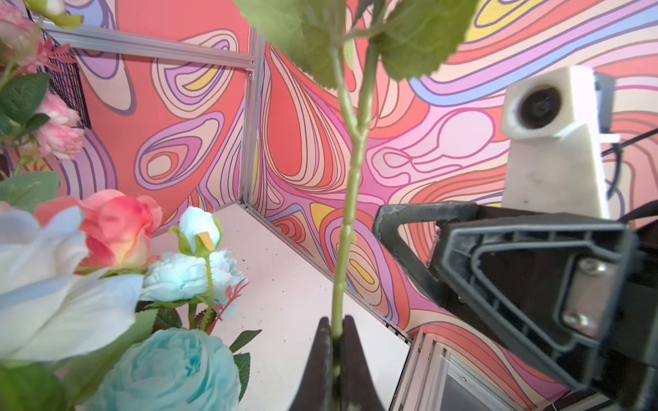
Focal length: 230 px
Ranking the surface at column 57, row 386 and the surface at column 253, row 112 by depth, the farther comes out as the surface at column 253, row 112.
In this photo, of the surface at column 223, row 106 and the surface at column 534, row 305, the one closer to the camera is the surface at column 534, row 305.
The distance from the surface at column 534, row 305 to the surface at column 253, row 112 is 31 inches.
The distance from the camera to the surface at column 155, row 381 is 5 inches.
